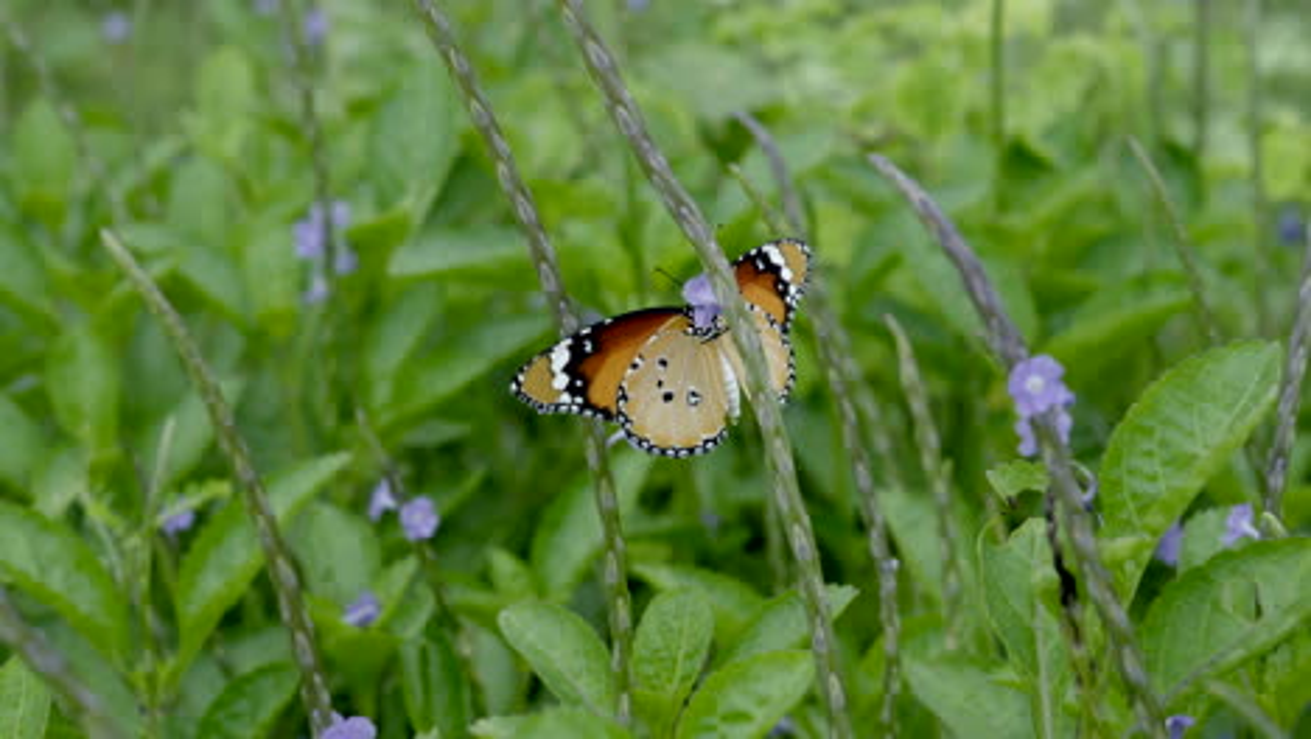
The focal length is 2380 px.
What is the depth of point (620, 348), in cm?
62.8
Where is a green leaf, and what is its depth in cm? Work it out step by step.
Location: (1177, 446)
Edge pixels: (1107, 564), (1253, 342)
Size in the image = √((1253 − 1107)² + (564 − 342)²) = 266 px
Actual size ≈ 6.2 cm
Depth = focal length × actual size / size in the image = 2380 × 6.2 / 266 = 55.5 cm
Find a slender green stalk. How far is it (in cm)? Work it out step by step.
Location: (931, 474)
Edge pixels: (895, 317), (953, 648)
Size in the image = √((953 − 895)² + (648 − 317)²) = 336 px
Actual size ≈ 8.7 cm
Depth = focal length × actual size / size in the image = 2380 × 8.7 / 336 = 61.6 cm
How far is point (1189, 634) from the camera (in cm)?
56.2
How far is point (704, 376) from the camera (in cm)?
65.2
